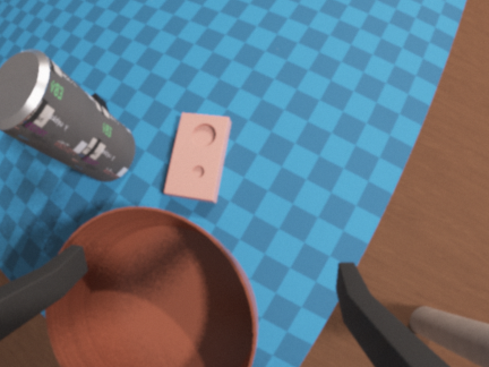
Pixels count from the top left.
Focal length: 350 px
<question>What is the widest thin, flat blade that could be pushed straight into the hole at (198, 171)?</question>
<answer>0.010 m.</answer>
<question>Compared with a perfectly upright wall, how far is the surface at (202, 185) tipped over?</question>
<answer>90 deg.</answer>
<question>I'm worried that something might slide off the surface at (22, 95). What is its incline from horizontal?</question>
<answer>0 deg.</answer>
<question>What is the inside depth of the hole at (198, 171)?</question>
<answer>0.003 m.</answer>
